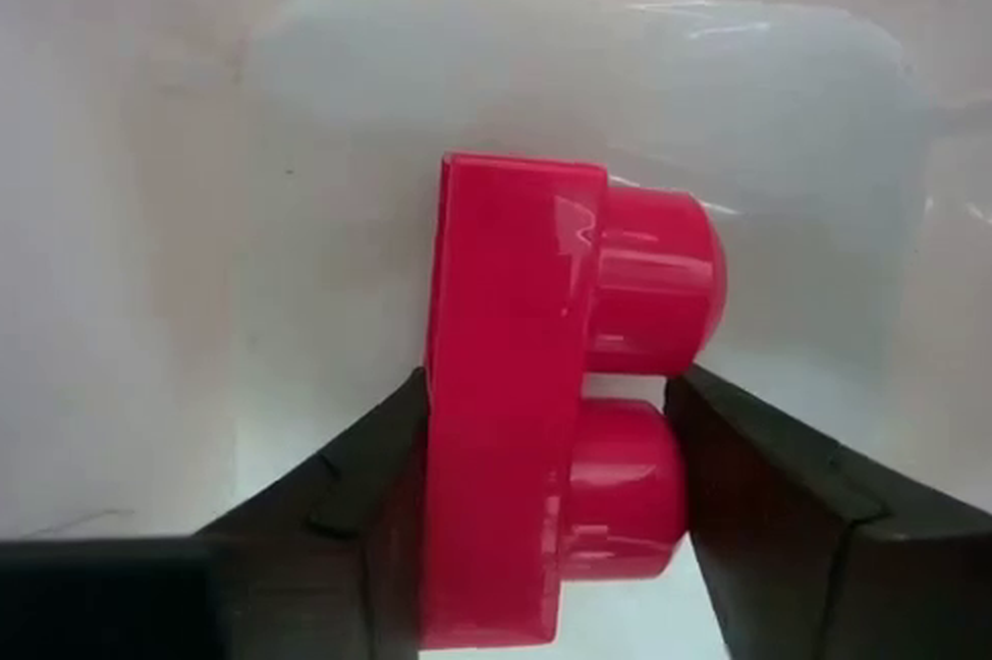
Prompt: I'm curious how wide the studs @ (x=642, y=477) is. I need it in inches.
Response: 0.6

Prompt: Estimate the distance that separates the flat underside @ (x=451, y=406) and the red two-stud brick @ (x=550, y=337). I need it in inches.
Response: 0.6

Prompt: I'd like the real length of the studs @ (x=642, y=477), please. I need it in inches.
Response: 1.0

